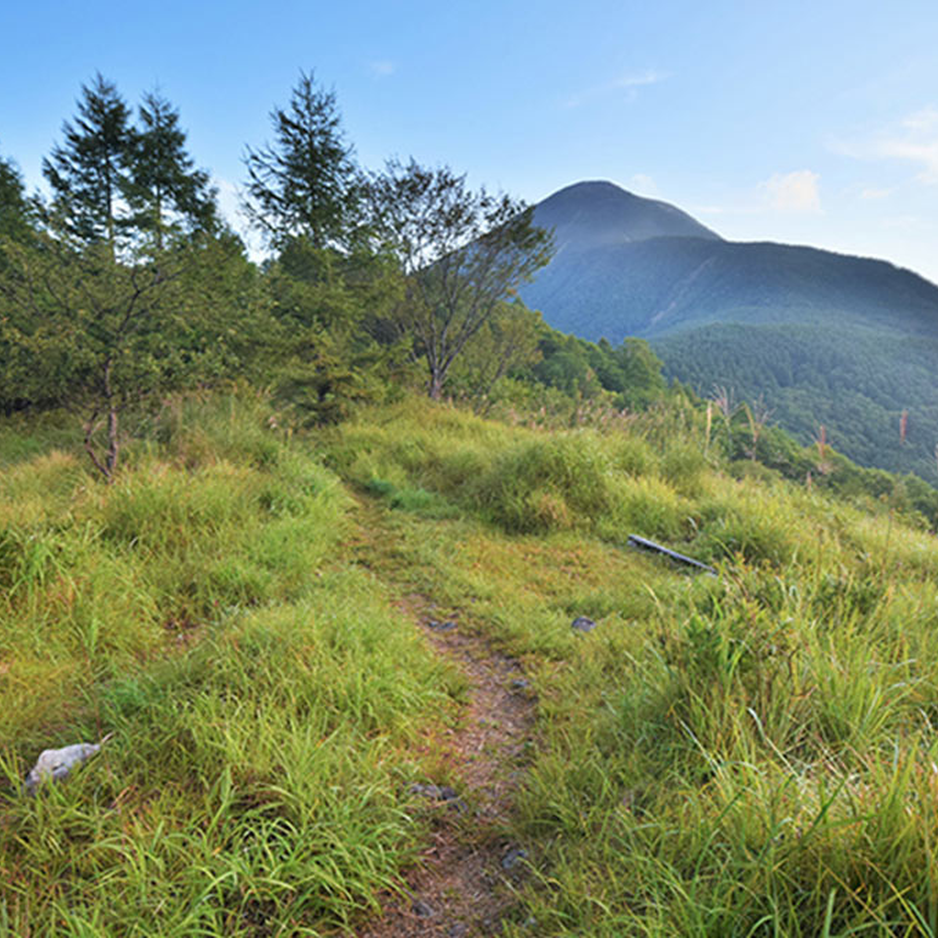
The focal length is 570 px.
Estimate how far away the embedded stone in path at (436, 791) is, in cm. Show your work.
Edges: (409, 788), (458, 797)
Actual span: about 20.1 cm
Apparent span = sqrt((458 - 409)^2 + (797 - 788)^2) = 50 px
Depth = focal length * actual span / apparent span = 570 * 20.1 / 50 = 229.1 cm
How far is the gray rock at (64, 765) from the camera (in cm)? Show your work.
Edges: (24, 782), (100, 743)
Actual span: about 32.8 cm
Apparent span = sqrt((100 - 24)^2 + (782 - 743)^2) = 85 px
Depth = focal length * actual span / apparent span = 570 * 32.8 / 85 = 220.0 cm
